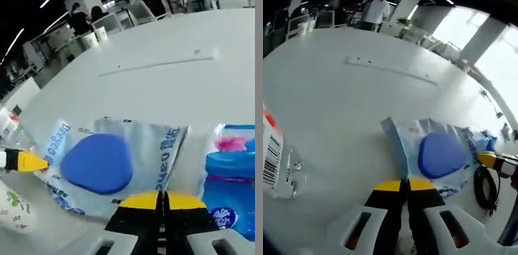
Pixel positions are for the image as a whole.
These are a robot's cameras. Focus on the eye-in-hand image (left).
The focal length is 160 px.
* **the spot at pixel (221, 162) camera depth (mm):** 88
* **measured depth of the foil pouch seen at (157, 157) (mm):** 155
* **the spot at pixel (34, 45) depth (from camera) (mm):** 4327
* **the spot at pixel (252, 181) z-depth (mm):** 88
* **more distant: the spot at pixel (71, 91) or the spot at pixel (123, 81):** spot at pixel (71, 91)
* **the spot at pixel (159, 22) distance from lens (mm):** 688
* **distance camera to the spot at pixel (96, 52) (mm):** 707
